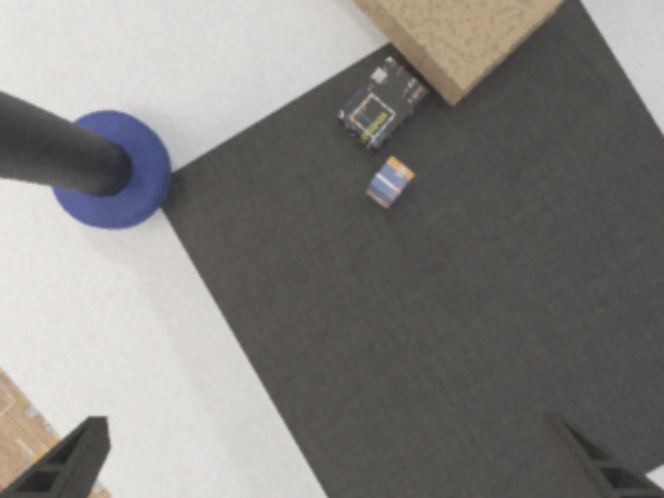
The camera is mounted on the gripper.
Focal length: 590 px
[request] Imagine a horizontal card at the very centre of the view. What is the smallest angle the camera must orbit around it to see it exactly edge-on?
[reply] 89°
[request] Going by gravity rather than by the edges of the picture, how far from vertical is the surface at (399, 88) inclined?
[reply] 90°
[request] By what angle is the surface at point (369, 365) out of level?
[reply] 0°
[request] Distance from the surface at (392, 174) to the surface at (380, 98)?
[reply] 2.8 inches
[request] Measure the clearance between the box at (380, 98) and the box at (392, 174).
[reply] 0.5 inches
